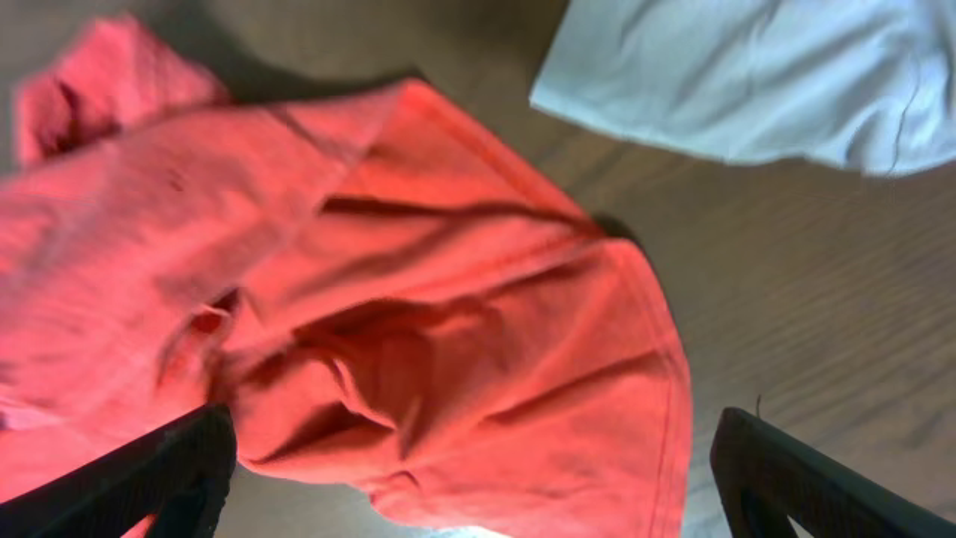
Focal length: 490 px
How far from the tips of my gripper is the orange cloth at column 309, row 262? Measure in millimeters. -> 161 millimeters.
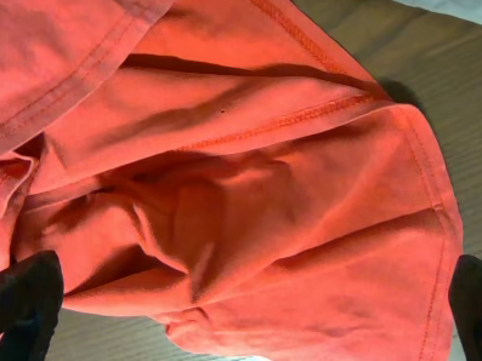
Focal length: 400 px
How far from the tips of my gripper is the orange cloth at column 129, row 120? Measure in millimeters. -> 135 millimeters.
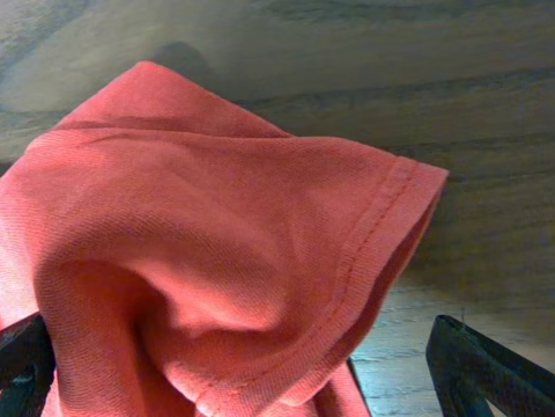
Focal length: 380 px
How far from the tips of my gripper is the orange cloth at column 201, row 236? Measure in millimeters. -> 29 millimeters.
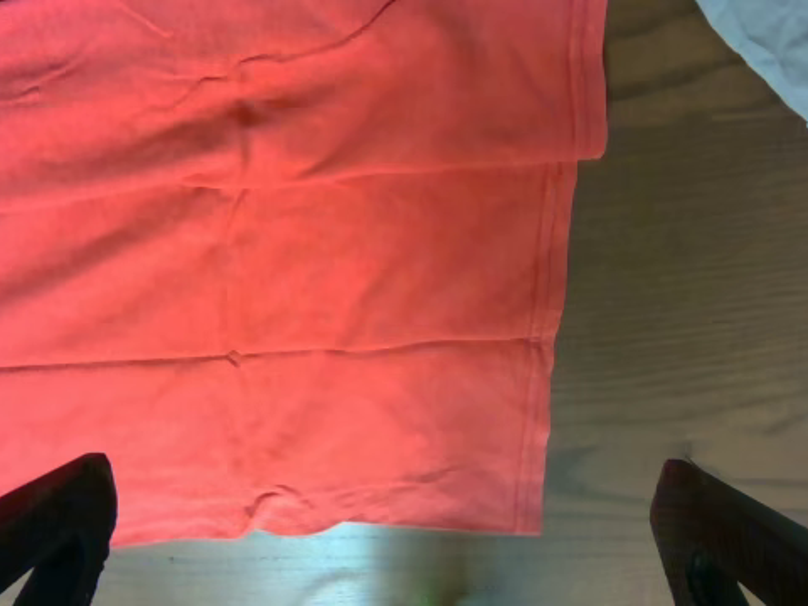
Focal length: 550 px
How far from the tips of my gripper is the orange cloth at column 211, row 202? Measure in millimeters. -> 188 millimeters.
